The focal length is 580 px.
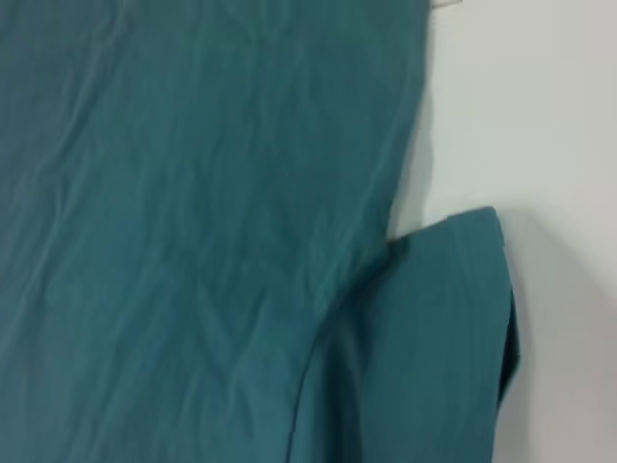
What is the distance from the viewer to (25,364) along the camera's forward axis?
0.360 m

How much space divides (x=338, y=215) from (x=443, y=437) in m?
0.120

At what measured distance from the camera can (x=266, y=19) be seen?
387mm

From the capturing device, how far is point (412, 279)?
0.282 m

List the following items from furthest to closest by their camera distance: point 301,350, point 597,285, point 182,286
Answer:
1. point 182,286
2. point 301,350
3. point 597,285

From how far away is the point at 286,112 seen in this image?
35.1cm

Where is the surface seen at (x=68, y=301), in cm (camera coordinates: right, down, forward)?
(-15.2, 4.2, 36.5)

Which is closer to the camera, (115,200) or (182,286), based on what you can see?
(182,286)

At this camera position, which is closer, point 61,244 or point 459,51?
point 459,51

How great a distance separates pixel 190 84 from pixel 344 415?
0.792 feet

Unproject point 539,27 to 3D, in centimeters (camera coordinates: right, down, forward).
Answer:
(11.5, -10.6, 30.2)

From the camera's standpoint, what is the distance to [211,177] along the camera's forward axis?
1.166ft

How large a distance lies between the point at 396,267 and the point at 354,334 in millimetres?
39

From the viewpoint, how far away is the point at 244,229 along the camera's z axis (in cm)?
33.1

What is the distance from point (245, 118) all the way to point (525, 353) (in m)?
0.212

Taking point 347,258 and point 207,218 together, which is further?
point 207,218

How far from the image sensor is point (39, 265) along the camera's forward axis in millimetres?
387

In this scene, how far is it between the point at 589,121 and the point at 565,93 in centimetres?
1.9

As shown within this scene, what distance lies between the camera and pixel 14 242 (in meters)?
0.405

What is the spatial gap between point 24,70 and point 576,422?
1.527ft

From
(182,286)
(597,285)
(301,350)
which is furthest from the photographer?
(182,286)

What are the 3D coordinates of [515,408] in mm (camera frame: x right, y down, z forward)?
(84, 73, 246)

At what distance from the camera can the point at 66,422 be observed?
0.332 metres
